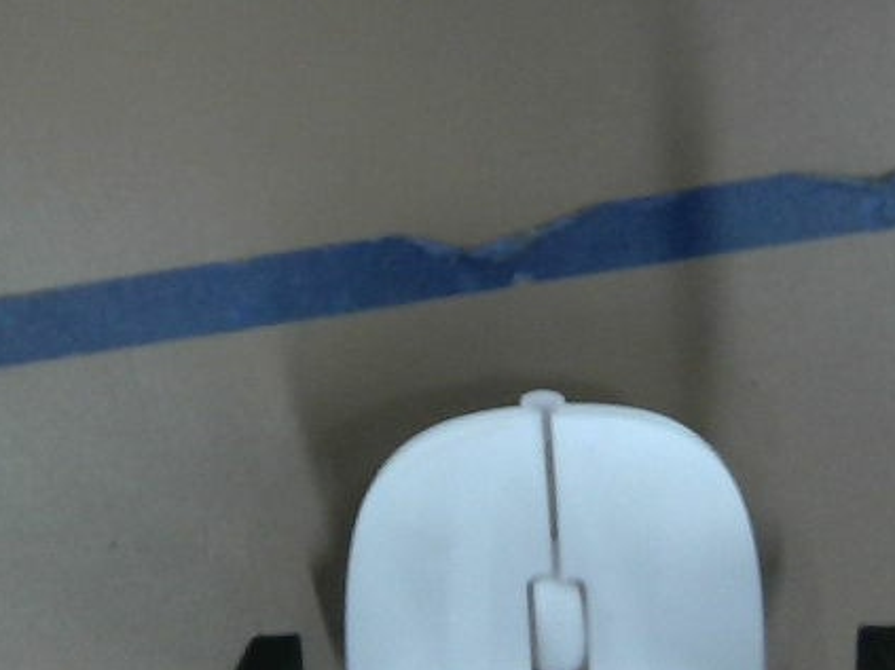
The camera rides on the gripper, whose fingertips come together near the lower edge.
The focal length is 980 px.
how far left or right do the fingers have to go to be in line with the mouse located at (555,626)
Left by 0.5 centimetres
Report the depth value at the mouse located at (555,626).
12.8 centimetres
